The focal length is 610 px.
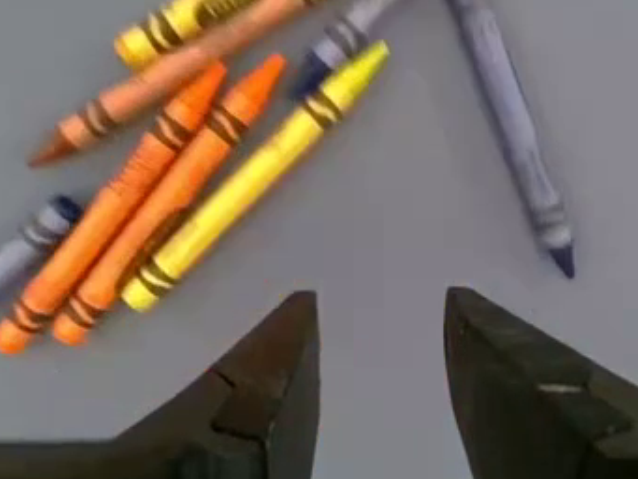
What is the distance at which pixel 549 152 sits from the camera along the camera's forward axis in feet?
0.540

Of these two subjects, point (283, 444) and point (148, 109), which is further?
point (148, 109)

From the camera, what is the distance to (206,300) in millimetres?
165

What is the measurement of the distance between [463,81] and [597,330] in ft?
0.271

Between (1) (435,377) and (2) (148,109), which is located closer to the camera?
(2) (148,109)

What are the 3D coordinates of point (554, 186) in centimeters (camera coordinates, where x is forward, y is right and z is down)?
(16.7, 6.5, -1.5)

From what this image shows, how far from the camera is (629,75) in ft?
0.530

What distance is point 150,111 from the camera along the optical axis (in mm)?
153

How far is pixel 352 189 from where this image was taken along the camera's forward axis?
6.36 inches

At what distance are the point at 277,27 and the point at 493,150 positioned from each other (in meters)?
0.065

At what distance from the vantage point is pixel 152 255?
157 millimetres

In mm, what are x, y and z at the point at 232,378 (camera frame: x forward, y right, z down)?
(73, -10, 16)

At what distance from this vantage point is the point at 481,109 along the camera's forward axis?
0.525 feet

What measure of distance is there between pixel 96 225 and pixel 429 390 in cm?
10.2

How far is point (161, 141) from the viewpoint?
5.89 inches

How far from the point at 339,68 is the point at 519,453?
0.107 meters

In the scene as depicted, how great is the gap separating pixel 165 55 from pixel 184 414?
0.106m

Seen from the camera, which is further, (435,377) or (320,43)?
(435,377)

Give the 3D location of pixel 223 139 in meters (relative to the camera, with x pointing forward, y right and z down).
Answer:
(0.151, -0.024, -0.025)

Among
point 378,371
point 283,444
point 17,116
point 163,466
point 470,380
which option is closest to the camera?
point 163,466

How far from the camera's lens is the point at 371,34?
153 mm

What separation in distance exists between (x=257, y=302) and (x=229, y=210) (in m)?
0.028

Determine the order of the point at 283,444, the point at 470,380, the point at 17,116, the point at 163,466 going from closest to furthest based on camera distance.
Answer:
the point at 163,466 → the point at 283,444 → the point at 470,380 → the point at 17,116
